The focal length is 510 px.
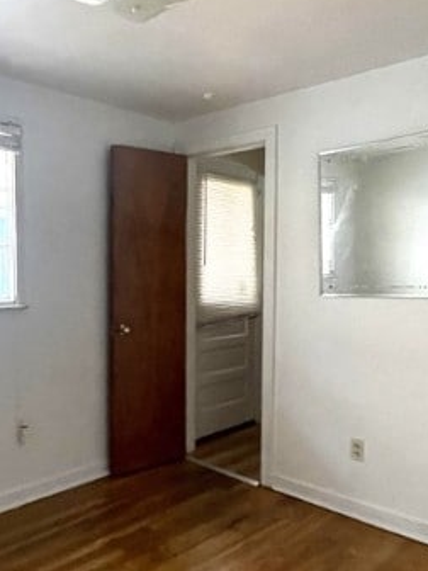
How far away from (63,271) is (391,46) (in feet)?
6.66

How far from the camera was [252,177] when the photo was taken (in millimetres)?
4432

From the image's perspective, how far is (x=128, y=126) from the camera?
3398mm

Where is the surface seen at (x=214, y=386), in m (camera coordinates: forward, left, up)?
(4.26, 0.04, -0.84)

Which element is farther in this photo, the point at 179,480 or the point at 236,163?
the point at 236,163

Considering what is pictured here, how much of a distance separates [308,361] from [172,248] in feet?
3.82

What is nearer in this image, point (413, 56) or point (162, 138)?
point (413, 56)

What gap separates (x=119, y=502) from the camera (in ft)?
9.60

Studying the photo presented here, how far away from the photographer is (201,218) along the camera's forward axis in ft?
12.7

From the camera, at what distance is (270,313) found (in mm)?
3317

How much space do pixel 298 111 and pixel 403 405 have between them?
173 cm

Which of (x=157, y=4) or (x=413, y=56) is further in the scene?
(x=413, y=56)

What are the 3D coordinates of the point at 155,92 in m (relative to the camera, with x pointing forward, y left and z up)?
(3.09, 0.38, 1.15)

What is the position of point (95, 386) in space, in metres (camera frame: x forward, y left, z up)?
(3.24, 0.80, -0.67)

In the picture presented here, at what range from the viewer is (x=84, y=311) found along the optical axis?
10.3 feet

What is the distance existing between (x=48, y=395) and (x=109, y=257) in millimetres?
952

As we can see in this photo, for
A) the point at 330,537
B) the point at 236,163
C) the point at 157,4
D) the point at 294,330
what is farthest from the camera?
the point at 236,163

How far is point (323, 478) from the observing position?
312 centimetres

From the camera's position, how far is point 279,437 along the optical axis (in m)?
3.28

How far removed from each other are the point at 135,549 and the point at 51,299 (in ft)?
4.72

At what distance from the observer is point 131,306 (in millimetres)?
3331

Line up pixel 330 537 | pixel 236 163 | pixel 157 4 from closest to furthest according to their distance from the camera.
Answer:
pixel 157 4 → pixel 330 537 → pixel 236 163

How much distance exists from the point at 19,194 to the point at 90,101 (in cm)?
82
